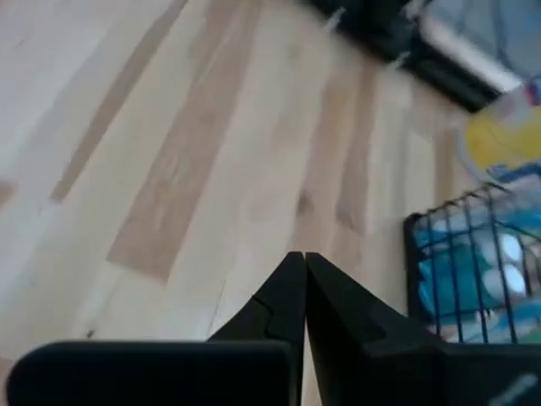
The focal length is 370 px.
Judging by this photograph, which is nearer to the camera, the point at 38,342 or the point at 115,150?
the point at 38,342

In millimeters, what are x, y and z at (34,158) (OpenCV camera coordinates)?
(-170, -32, 261)

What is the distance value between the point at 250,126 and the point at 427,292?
234mm

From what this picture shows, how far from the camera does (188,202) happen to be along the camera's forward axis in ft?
0.99

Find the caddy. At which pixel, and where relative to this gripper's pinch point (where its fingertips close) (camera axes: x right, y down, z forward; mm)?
[472, 271], offset (164, 40, 204)

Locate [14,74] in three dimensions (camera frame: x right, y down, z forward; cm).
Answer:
(-19.6, -9.8, 27.6)

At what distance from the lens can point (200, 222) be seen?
0.980 ft

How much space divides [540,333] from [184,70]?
367 mm

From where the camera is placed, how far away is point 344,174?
0.39m

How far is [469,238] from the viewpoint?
0.33 meters

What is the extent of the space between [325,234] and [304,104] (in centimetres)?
15.1

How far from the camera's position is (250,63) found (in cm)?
39.4

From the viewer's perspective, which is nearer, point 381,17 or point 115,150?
point 115,150

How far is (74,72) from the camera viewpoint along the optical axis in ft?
0.98

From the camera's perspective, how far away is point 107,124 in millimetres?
296

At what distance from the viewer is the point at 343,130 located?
419 mm

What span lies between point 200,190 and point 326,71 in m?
0.24

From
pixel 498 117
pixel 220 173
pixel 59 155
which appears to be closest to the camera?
pixel 59 155
